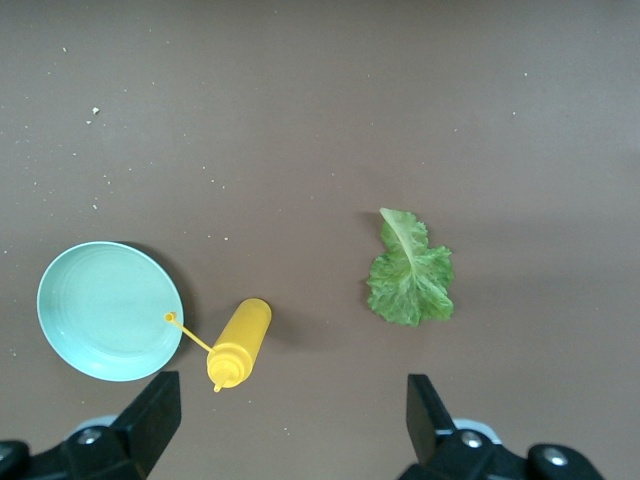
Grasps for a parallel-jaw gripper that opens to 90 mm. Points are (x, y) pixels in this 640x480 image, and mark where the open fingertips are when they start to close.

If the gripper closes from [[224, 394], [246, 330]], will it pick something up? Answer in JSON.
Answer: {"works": true}

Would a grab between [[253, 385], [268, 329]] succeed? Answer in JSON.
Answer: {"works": false, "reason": "slips"}

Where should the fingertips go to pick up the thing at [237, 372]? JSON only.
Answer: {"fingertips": [[201, 368], [261, 353]]}

